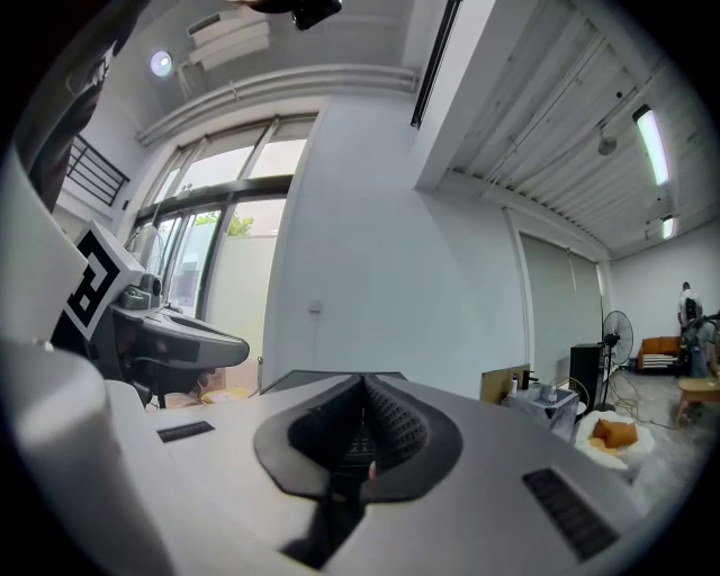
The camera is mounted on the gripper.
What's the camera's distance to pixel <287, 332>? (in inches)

Its depth is about 45.9 inches.

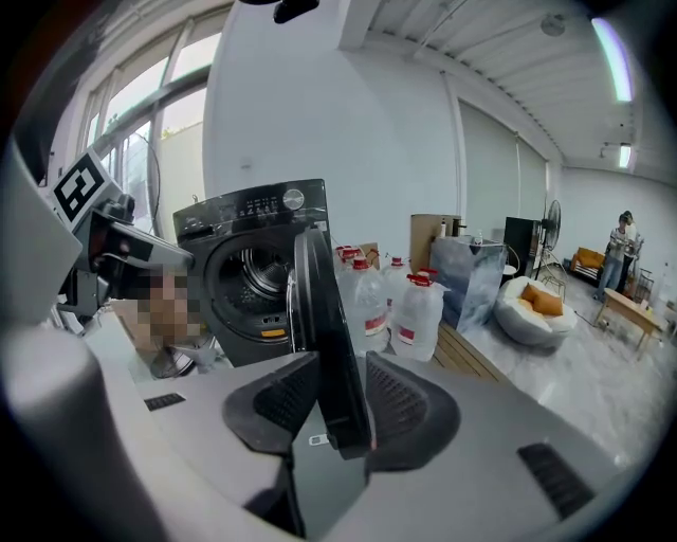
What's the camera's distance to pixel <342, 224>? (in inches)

Its depth is about 51.4 inches.

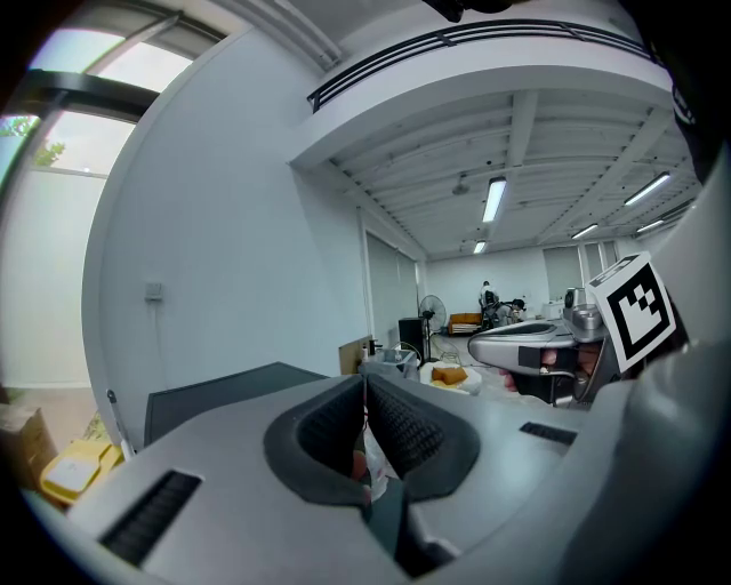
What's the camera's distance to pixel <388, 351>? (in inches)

Its depth is about 80.8 inches.

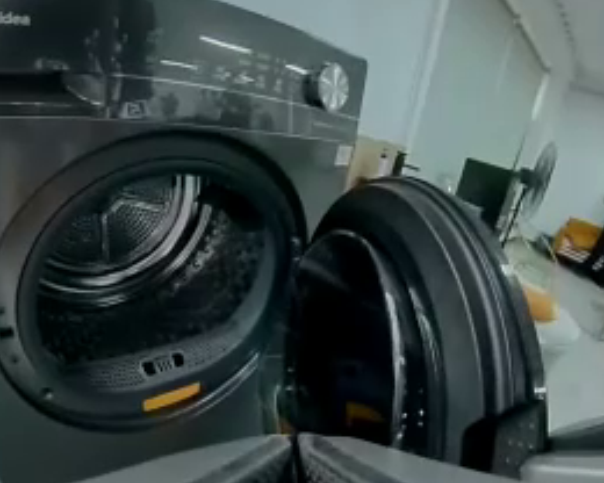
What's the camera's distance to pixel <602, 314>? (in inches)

Its depth is about 122.4 inches.

